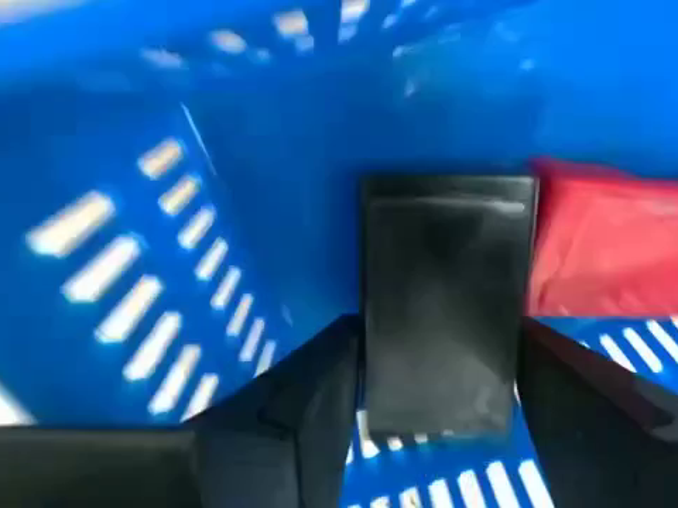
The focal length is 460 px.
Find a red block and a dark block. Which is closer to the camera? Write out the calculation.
Red block: pixel (651, 244), depth ~ 12.9 cm
Dark block: pixel (447, 225), depth ~ 9.3 cm
Comparison: 9.3 < 12.9
Closer: dark block
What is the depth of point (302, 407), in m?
0.065
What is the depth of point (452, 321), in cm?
9.9
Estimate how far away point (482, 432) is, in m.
0.107
